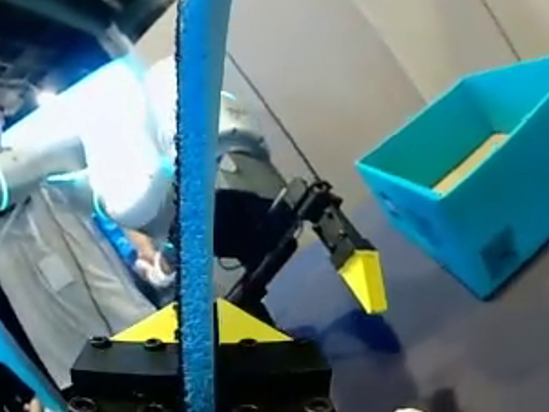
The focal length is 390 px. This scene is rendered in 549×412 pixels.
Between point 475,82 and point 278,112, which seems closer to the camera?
point 475,82

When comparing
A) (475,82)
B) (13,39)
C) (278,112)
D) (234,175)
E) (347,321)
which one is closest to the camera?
(234,175)

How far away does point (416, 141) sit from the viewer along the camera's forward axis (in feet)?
2.31

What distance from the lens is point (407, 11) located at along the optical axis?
1658 mm

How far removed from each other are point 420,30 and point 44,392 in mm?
3222

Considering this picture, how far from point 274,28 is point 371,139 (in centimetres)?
72.5

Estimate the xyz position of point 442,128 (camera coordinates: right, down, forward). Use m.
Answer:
(0.336, -0.141, 0.699)

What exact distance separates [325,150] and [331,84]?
329 mm

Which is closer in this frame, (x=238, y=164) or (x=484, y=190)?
(x=238, y=164)

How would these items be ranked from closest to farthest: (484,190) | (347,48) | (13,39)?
(484,190) < (347,48) < (13,39)

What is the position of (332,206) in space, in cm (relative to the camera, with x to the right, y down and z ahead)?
(4.2, 0.1, 27.4)

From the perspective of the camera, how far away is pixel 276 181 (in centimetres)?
33.0

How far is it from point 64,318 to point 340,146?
4.783 ft

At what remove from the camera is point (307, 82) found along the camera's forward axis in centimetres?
181.2

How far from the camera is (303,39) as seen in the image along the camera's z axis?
173.8 centimetres

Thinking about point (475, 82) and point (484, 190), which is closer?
point (484, 190)

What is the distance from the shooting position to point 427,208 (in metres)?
0.41

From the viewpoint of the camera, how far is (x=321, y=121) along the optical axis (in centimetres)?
186.7

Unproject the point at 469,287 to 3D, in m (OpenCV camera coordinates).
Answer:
(0.234, 0.100, 0.409)

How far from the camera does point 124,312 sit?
1013 mm

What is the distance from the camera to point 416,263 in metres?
0.55

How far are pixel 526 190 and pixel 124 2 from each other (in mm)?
6695

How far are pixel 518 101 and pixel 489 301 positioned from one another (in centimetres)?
37.2
